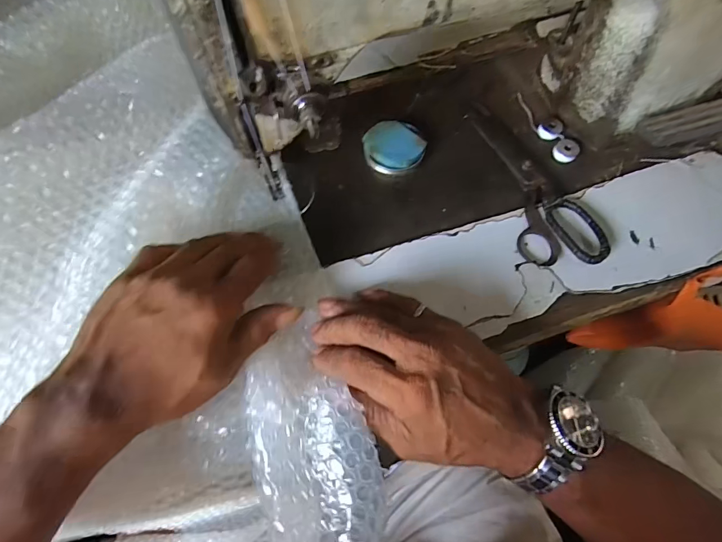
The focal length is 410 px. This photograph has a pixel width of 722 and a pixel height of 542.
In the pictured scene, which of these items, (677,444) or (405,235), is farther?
(677,444)

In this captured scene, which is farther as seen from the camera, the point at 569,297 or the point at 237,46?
the point at 569,297

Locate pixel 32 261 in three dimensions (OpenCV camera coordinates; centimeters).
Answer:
(-25.1, -0.8, 31.1)

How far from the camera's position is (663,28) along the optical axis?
0.901ft

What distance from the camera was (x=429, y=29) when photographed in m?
0.441

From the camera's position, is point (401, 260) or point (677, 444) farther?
point (677, 444)

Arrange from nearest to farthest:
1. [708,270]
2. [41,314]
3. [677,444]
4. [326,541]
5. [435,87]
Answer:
[326,541]
[41,314]
[708,270]
[435,87]
[677,444]

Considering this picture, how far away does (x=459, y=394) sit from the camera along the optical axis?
0.245m

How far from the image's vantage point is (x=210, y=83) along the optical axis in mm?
216

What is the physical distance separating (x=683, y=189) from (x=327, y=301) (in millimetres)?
328

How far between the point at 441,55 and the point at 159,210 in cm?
32.3

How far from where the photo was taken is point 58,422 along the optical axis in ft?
0.693

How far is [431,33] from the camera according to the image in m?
0.440

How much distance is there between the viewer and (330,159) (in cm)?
38.4

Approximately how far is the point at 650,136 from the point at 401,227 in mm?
213

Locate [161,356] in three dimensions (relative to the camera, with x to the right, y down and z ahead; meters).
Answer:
(-0.115, 0.049, 0.236)

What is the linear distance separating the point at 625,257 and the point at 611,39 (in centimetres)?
16.8

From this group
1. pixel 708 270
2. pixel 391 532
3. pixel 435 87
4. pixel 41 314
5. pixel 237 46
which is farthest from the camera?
pixel 391 532

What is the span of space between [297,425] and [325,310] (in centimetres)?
8.3

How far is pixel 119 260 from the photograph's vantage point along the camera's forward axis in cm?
28.8

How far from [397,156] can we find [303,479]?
0.269 meters

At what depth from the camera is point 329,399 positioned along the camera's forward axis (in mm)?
268

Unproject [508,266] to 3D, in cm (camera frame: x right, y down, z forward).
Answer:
(12.1, -0.3, 33.5)
